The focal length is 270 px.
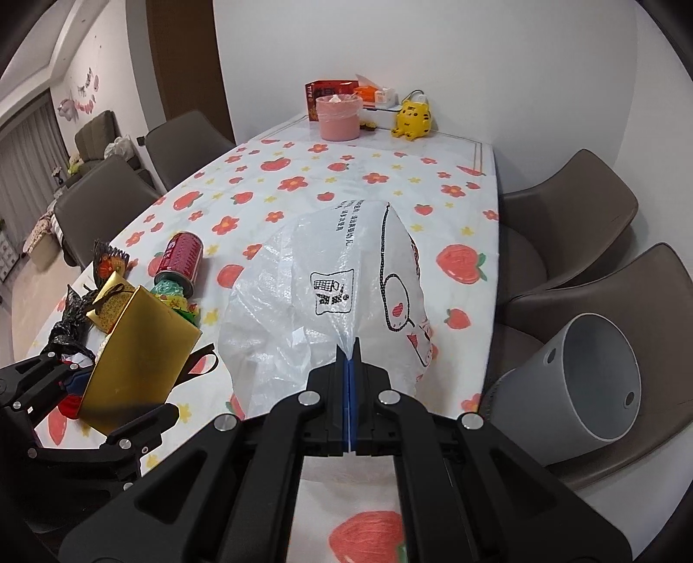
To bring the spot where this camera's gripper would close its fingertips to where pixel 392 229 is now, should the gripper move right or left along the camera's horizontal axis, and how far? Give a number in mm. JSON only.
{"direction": "right", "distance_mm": 25}

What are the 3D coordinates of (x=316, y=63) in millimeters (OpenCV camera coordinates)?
(-116, -850, 798)

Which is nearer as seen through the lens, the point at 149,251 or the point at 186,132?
the point at 149,251

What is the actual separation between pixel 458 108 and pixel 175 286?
96.9cm

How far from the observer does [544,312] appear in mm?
533

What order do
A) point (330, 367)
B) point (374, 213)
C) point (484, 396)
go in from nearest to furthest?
point (330, 367)
point (374, 213)
point (484, 396)

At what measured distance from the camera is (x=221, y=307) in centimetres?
33.2

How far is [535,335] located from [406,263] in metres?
0.677

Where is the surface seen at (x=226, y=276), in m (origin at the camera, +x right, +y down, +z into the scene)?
(-0.180, -0.003, 0.371)

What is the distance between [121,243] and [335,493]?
64.5 centimetres

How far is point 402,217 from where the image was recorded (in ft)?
1.483

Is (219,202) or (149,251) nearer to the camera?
(149,251)

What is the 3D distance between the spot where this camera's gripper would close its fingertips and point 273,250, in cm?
7.0

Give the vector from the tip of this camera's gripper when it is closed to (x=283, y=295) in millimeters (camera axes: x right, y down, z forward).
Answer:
(-32, -28, 2)

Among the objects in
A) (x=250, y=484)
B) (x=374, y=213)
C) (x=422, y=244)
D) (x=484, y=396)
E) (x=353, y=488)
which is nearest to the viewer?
(x=250, y=484)

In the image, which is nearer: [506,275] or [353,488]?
[353,488]

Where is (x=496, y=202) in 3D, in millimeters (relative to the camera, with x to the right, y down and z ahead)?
(326, -165, 494)

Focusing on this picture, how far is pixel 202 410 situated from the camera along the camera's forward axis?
9.40 inches

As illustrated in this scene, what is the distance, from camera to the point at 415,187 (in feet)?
1.718

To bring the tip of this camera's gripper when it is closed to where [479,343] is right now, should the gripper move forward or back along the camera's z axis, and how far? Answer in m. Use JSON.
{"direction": "forward", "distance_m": 0.156}

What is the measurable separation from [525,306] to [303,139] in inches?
31.74

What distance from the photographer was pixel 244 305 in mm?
136

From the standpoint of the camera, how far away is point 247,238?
430 millimetres

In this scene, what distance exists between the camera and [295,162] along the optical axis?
63.1 cm

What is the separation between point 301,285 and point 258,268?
3.3 cm

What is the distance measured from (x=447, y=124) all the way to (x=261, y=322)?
97.2 cm

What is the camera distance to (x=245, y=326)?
0.435 ft
